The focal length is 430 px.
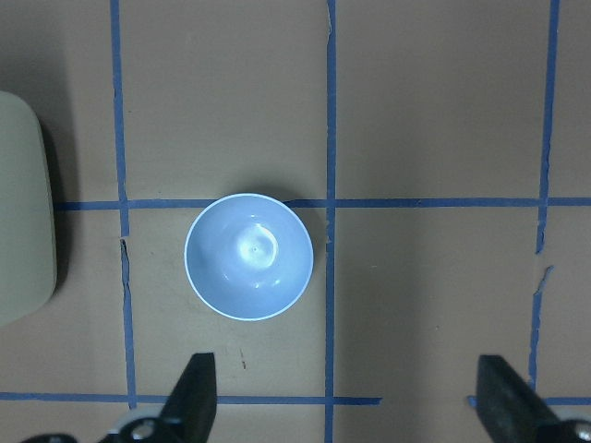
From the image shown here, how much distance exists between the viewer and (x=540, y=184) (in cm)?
48.5

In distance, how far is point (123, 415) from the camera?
531 mm

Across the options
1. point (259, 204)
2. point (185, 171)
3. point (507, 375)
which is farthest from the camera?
point (185, 171)

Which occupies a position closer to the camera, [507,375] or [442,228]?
[507,375]

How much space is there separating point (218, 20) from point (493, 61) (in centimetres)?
30.9

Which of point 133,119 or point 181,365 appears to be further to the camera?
point 181,365

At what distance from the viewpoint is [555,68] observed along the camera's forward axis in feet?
1.545

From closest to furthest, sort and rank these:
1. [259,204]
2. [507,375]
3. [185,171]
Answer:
[507,375]
[259,204]
[185,171]

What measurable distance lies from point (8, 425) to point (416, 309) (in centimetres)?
53.6

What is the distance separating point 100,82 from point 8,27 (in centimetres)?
12.3

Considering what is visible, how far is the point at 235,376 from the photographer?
52.7 centimetres

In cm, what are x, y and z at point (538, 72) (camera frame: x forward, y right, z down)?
(47.2, 26.6, -16.7)

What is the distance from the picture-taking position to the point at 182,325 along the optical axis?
0.523m

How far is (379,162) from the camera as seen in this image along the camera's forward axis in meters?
0.490

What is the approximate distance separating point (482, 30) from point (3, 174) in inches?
20.58

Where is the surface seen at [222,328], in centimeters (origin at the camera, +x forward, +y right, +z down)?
(52.2, -9.2, 12.8)

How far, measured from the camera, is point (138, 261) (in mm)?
515

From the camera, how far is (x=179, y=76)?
19.20 inches

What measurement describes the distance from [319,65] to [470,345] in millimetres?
372

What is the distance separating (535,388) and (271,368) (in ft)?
1.041

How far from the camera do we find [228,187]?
50.2 centimetres

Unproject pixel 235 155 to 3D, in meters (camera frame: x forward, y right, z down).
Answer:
(0.497, -0.072, -0.079)

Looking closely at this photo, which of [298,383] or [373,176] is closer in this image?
[373,176]
